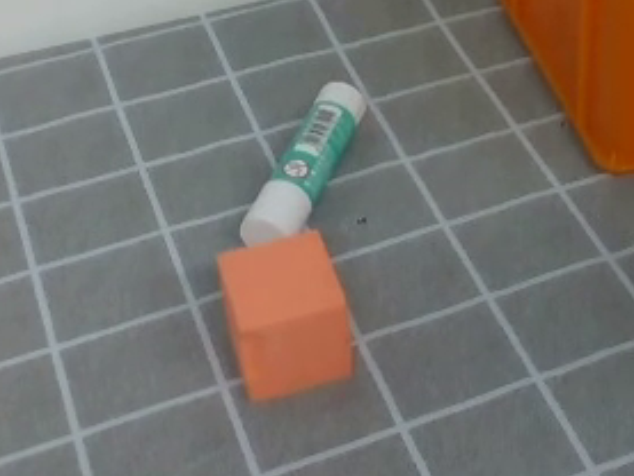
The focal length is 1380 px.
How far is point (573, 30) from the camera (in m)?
0.548
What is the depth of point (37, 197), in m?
0.549
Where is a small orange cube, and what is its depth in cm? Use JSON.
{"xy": [282, 287], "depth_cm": 46.0}
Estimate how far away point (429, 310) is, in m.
0.499
